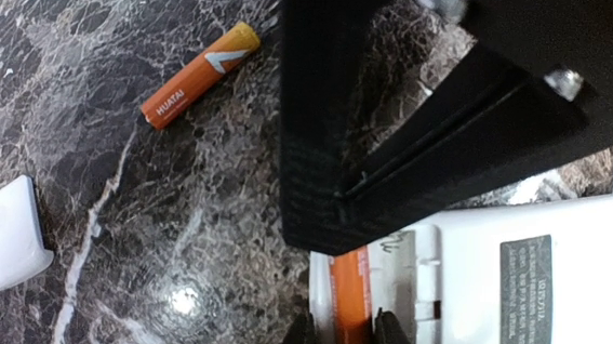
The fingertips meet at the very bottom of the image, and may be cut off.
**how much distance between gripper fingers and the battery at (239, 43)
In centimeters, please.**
8.9cm

